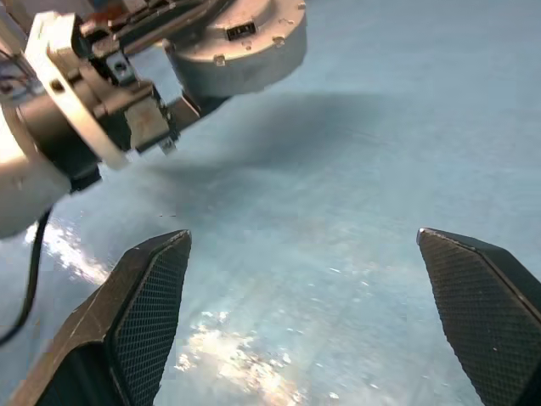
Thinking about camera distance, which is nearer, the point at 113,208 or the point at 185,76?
the point at 185,76

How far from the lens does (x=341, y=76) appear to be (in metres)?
0.31

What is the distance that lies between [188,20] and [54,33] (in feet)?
0.22

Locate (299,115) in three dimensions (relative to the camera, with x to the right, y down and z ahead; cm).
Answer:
(2.4, -7.4, 28.1)

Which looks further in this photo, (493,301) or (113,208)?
(113,208)

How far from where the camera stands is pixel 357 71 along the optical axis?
304mm

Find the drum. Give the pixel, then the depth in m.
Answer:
[241,42], 0.164 m

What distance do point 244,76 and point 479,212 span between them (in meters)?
0.13

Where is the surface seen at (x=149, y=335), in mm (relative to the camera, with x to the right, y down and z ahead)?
(-26, 28, 71)

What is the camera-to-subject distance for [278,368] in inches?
5.48

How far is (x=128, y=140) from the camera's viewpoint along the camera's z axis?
17.4cm

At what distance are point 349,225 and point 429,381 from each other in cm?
8.2

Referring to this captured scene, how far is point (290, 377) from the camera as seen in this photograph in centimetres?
13.5

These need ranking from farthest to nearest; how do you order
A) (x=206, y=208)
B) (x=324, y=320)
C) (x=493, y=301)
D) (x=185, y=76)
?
1. (x=206, y=208)
2. (x=185, y=76)
3. (x=324, y=320)
4. (x=493, y=301)

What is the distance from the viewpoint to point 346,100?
0.28 meters

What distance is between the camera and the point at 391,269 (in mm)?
154

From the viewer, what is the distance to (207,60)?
0.528 ft

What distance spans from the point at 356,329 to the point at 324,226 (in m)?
0.06
